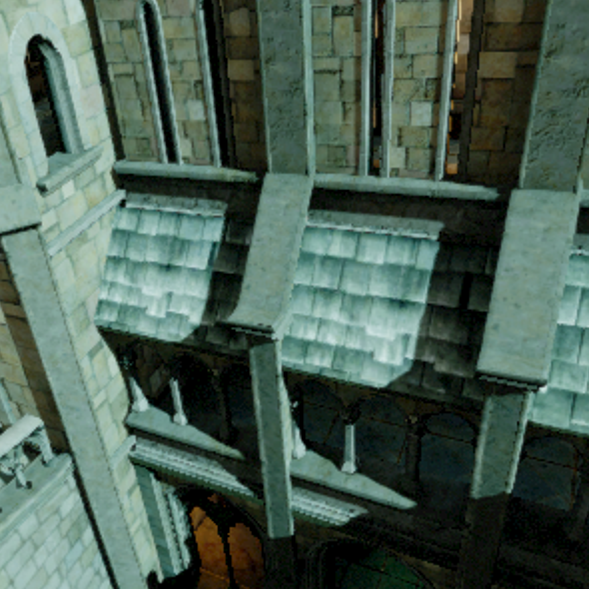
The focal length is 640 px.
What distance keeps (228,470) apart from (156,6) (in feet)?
25.9

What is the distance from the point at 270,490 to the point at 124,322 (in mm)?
3900

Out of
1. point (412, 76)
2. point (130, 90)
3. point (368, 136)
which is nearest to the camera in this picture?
point (412, 76)

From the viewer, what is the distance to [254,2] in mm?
8413

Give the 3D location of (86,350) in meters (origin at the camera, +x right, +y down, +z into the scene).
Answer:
(-3.62, 0.97, 10.60)

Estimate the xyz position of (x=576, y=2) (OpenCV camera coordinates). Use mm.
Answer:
(2726, -2929, 7212)

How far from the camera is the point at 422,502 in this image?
10.4 m

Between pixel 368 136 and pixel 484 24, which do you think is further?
pixel 368 136

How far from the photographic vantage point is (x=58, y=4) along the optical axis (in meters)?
8.74

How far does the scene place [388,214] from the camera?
9.37 metres

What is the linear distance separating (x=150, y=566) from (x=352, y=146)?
10.5 m

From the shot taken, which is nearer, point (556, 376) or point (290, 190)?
point (556, 376)

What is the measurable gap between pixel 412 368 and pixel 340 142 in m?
3.21

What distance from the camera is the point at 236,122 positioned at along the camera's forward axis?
371 inches

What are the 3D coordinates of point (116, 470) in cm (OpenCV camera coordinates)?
(-353, 348, 1213)

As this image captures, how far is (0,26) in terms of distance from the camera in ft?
25.5

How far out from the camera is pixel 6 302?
9.28 meters

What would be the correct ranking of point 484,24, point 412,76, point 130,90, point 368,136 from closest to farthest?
point 484,24 → point 412,76 → point 368,136 → point 130,90

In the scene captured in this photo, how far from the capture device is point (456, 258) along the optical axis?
9097 millimetres

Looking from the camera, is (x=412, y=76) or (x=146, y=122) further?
(x=146, y=122)

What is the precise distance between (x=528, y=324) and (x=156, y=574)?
10.6 metres

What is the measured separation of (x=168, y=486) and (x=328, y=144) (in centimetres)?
775

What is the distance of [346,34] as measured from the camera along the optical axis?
8.29m
